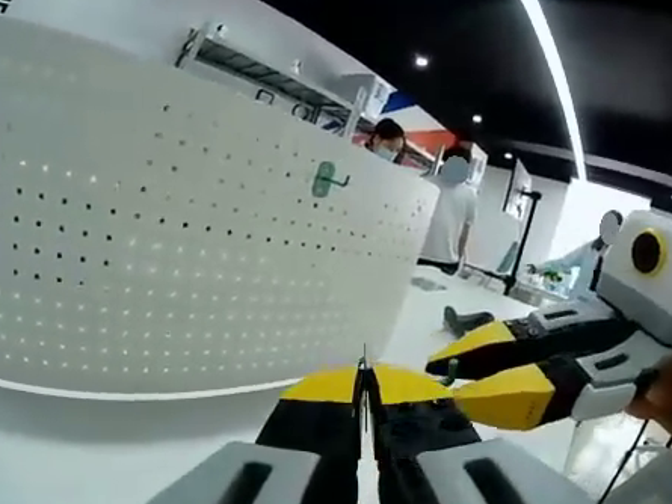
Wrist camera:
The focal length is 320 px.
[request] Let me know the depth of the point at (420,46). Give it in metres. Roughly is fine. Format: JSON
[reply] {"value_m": 2.82}
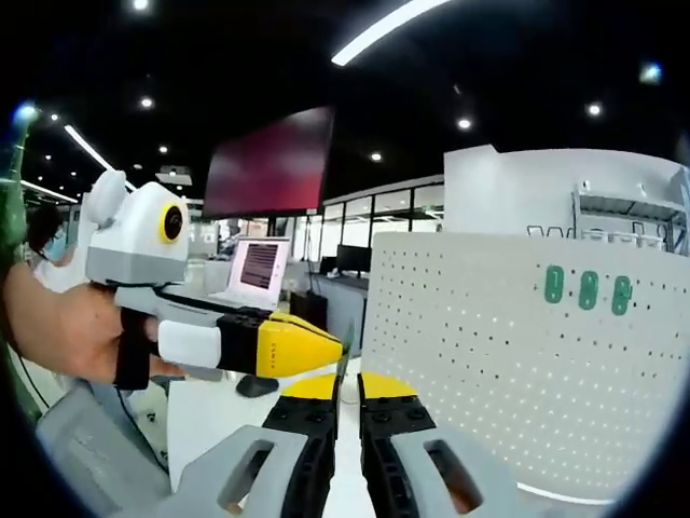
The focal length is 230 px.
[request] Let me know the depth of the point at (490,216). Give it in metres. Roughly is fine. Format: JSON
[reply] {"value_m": 2.21}
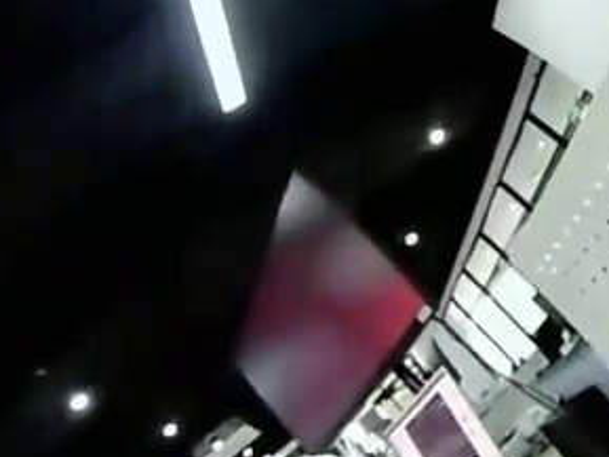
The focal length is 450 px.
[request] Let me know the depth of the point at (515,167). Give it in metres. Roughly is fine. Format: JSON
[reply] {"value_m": 4.24}
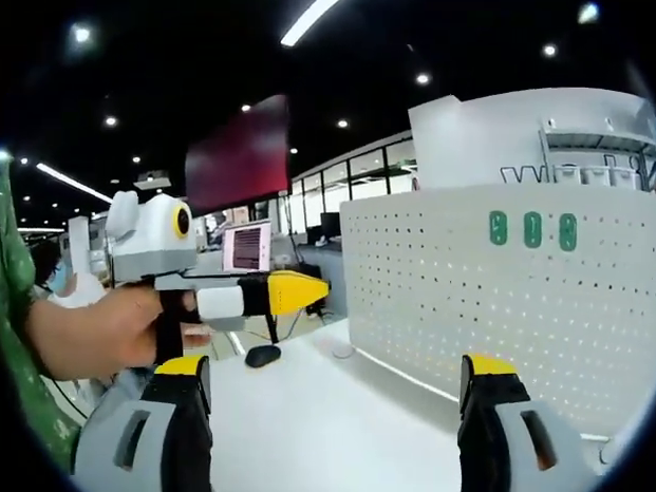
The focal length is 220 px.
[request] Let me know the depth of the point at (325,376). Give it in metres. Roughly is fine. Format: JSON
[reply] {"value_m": 0.43}
